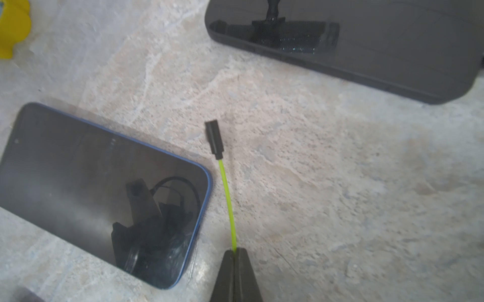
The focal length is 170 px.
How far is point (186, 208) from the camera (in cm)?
10.0
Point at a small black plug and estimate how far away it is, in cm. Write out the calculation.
Pixel: (214, 138)
Edge pixels: (209, 121), (219, 159)
Size in the image = sqrt((219 - 209)^2 + (159 - 121)^2) = 39 px
True size: about 2.1 cm
Distance from the camera = focal length * true size / size in the image = 170 * 2.1 / 39 = 9.2 cm
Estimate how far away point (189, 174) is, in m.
0.102
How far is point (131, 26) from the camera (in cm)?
12.8
